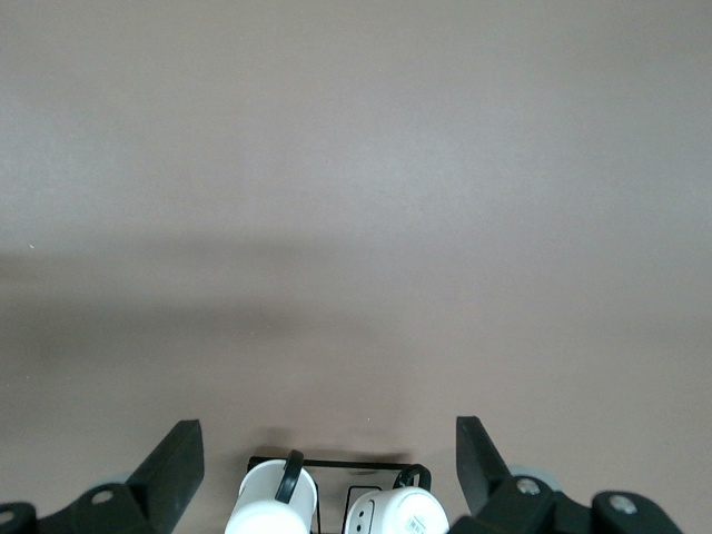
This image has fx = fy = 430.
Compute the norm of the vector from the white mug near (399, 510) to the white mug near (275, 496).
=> They're about 133 mm apart.
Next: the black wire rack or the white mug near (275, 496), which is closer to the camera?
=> The closer one is the white mug.
